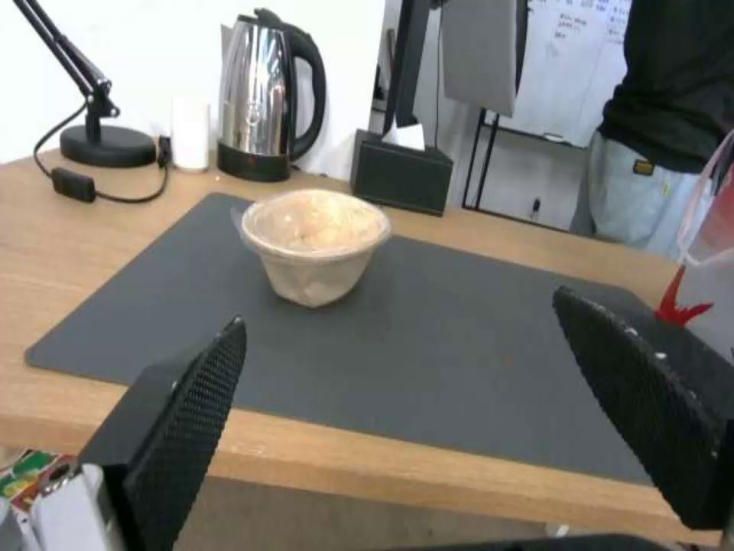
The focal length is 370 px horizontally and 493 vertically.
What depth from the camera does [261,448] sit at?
0.256 metres

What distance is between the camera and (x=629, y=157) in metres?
1.117

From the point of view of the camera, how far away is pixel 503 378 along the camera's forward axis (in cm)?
38.9

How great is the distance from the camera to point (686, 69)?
100.6cm

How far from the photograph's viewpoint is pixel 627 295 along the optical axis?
67.1cm

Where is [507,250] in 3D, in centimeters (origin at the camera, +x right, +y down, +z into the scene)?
(26.6, -4.6, 71.3)

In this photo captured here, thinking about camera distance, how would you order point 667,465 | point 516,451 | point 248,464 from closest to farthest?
point 667,465 < point 248,464 < point 516,451

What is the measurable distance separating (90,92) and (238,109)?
0.790 ft

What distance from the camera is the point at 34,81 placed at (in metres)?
0.793

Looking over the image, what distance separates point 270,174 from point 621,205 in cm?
105.6

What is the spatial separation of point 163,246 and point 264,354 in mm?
208

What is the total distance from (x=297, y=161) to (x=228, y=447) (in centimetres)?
67.5

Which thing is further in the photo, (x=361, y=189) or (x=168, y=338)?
(x=361, y=189)

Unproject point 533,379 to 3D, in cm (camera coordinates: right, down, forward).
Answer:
(17.7, 7.8, 39.9)

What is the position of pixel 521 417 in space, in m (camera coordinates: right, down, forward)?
(0.141, 0.093, 0.344)

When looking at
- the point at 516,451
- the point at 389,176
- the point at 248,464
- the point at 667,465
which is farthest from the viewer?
the point at 389,176

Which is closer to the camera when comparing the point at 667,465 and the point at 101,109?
the point at 667,465

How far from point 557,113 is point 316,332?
9.276ft

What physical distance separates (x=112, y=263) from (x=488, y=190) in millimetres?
2934

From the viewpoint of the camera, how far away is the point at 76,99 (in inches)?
31.60

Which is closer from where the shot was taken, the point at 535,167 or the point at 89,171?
the point at 89,171

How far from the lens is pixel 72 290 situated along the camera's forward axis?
34.6 cm

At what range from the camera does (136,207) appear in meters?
0.520
